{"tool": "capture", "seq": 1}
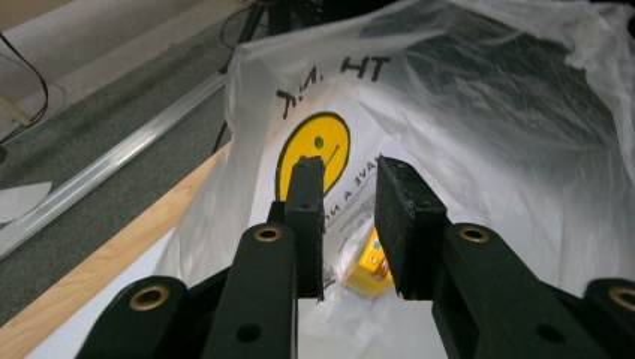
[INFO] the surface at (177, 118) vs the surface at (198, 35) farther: surface at (198, 35)
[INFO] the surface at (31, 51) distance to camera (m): 1.48
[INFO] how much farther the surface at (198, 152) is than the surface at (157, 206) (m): 0.82
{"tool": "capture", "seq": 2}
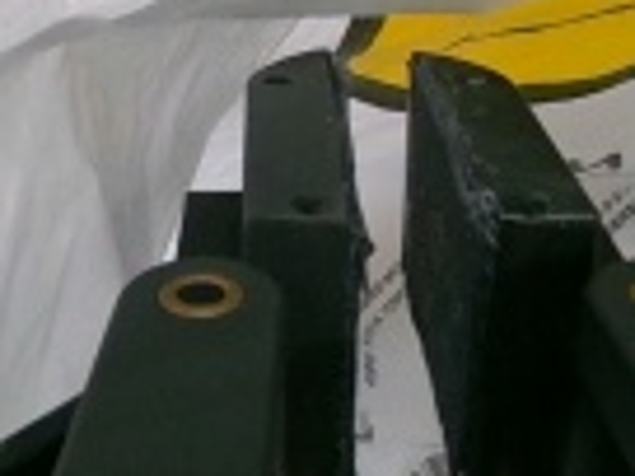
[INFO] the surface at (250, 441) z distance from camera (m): 0.06
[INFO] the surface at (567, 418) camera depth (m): 0.08
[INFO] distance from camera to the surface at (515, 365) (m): 0.08
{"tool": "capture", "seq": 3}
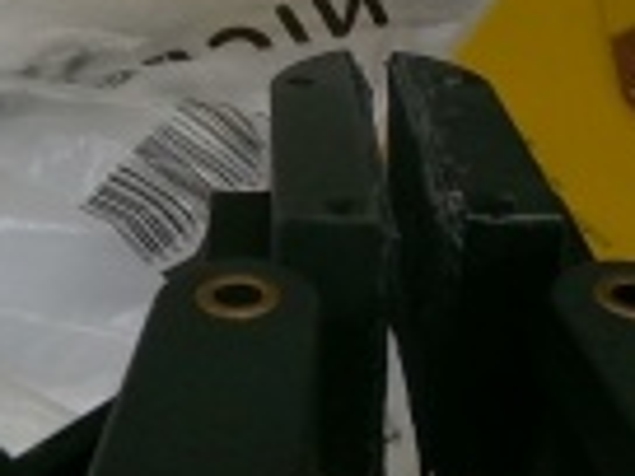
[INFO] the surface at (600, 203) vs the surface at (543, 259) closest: surface at (543, 259)
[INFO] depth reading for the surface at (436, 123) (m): 0.09
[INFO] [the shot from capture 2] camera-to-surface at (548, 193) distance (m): 0.08
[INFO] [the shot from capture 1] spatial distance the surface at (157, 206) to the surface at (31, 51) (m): 1.61
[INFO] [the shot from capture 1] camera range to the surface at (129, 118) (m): 1.33
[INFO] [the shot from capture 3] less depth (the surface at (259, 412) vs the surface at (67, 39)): surface at (259, 412)
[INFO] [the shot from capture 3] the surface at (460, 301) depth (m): 0.08
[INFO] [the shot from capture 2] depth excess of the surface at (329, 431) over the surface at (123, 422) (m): 0.02
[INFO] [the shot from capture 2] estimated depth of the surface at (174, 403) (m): 0.07
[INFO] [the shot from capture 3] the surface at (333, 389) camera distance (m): 0.08
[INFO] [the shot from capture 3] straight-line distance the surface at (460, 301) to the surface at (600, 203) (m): 0.07
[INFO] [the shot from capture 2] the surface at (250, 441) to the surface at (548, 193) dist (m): 0.03
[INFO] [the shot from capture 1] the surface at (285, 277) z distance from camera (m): 0.06
